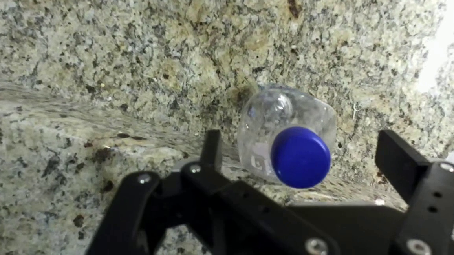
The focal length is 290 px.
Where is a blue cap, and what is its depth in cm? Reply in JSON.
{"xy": [300, 154], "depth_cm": 14.5}
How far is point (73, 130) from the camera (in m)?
0.210
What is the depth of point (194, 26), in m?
0.307
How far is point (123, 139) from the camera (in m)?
0.216
